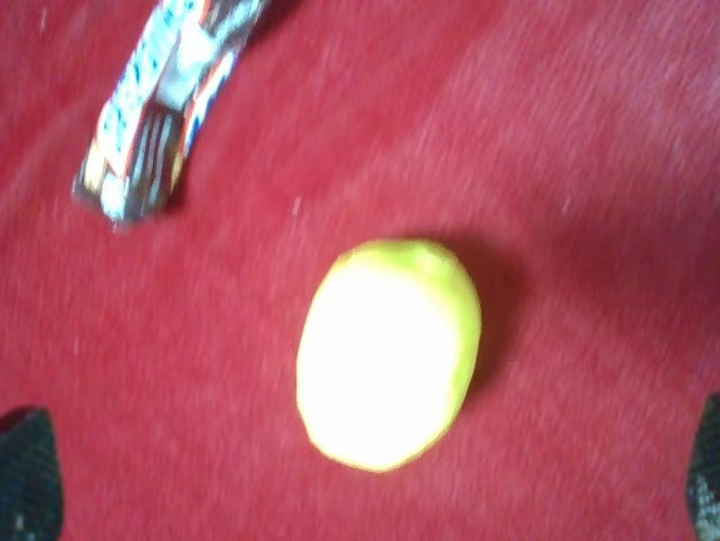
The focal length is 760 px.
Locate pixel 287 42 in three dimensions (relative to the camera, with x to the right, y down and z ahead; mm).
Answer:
(-26, -83, 277)

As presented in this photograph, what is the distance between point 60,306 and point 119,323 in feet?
0.082

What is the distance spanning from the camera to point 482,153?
275 millimetres

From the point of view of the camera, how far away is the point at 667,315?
0.277 m

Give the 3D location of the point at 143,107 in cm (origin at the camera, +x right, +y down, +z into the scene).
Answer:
(-7.5, -5.7, 26.3)

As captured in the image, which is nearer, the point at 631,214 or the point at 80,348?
the point at 631,214

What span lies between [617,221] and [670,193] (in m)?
0.020

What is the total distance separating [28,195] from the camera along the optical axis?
0.298m

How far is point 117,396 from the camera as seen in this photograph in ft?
1.012

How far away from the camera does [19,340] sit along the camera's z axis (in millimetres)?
309

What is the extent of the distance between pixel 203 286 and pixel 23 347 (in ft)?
0.264

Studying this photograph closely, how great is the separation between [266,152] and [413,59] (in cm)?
6.4

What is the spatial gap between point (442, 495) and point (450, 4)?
0.183 meters

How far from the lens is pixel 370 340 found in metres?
0.238

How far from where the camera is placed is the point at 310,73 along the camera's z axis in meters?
0.278

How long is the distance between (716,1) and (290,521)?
0.245 metres

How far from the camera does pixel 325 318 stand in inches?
9.58

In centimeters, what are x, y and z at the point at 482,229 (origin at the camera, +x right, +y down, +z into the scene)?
(4.5, -1.5, 28.0)

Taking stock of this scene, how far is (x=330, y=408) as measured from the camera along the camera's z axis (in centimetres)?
24.7

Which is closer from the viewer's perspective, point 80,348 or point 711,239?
point 711,239
